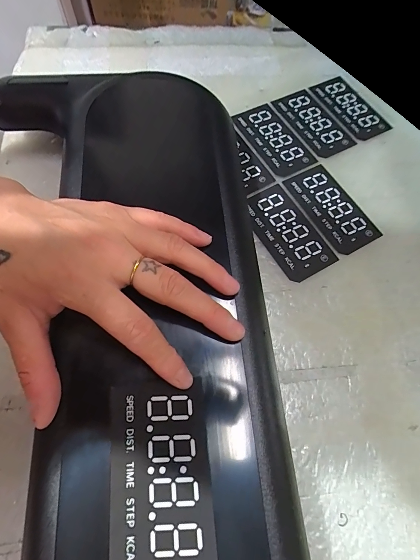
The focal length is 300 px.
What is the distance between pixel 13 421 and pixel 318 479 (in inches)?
8.01

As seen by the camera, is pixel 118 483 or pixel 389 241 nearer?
pixel 118 483

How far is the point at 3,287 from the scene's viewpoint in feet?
0.512

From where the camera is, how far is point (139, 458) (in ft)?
0.510

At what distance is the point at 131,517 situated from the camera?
0.146 meters

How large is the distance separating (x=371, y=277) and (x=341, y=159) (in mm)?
132

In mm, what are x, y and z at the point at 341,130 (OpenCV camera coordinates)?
(141, -161, 328)

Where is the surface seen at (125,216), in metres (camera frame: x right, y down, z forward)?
(-0.051, -0.038, 0.181)

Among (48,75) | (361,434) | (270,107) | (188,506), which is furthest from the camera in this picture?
(270,107)

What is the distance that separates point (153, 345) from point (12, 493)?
0.448 ft

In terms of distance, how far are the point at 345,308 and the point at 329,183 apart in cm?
12.7

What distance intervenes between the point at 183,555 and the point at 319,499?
0.099 metres

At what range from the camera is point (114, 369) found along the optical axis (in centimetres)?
17.2

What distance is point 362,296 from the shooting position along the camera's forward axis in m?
0.254

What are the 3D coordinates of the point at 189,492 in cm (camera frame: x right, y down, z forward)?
(-1.0, 10.5, 15.1)

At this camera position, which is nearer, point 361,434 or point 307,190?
point 361,434

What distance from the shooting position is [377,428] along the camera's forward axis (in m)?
0.213

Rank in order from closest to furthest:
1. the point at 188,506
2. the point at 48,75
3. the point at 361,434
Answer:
1. the point at 188,506
2. the point at 361,434
3. the point at 48,75

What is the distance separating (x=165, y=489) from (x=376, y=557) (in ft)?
0.476

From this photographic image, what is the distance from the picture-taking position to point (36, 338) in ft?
0.528

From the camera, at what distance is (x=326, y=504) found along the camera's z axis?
194 mm

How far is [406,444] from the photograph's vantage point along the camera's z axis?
21.0 centimetres
